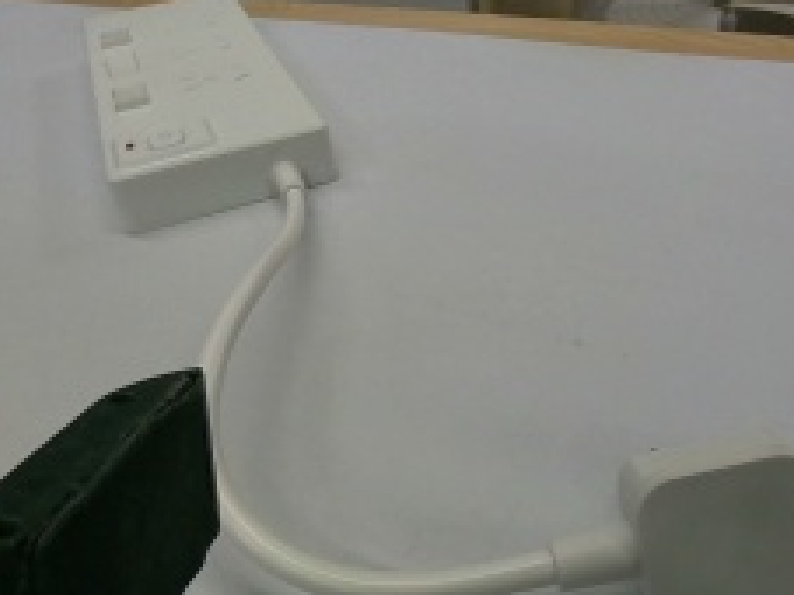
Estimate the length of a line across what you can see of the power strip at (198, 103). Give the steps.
Real size ≈ 8.3 cm
Endpoints: (99, 129), (292, 80)
Apparent size = sqrt((292 - 99)^2 + (129 - 80)^2) = 199 px
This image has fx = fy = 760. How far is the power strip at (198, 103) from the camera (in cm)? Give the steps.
Distance from the camera = focal length * real size / apparent size = 760 * 8.3 / 199 = 31.7 cm
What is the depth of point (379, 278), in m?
0.26
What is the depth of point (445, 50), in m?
0.42
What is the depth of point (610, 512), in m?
0.18
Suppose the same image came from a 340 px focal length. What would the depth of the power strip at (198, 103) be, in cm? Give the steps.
Distance from the camera = focal length * real size / apparent size = 340 * 8.3 / 199 = 14.2 cm
